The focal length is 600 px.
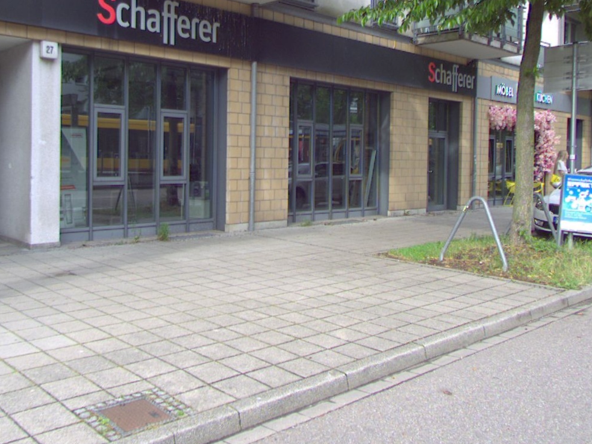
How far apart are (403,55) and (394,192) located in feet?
10.5

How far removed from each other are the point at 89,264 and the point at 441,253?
16.7 feet

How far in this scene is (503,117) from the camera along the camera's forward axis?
1841 cm

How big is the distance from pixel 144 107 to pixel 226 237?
408 inches

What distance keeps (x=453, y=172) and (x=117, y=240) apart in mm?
11046

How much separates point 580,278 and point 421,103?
8.53 m

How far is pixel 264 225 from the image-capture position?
11.7m

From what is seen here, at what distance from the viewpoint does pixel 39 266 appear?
721 centimetres

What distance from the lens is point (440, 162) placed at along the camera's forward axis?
61.4 feet

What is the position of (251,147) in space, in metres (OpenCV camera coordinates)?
(-0.85, -1.36, 11.24)

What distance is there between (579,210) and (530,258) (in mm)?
1839

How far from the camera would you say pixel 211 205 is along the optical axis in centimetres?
1135

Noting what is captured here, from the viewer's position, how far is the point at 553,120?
21.7m

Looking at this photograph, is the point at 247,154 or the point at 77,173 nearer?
the point at 77,173

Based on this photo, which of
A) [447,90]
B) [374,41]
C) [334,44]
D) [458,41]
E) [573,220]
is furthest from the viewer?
[447,90]

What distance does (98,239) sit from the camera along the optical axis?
942cm

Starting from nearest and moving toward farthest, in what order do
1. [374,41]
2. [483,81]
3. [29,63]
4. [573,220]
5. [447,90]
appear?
[29,63]
[573,220]
[374,41]
[447,90]
[483,81]

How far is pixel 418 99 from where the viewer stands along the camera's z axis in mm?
15464

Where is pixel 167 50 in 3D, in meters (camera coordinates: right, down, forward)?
(-2.17, -2.79, 9.76)

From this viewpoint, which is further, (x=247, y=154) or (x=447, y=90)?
(x=447, y=90)

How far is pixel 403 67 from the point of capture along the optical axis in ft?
48.4

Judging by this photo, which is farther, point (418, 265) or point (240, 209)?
point (240, 209)

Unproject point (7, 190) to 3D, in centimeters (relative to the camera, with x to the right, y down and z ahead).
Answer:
(-456, -46, 896)
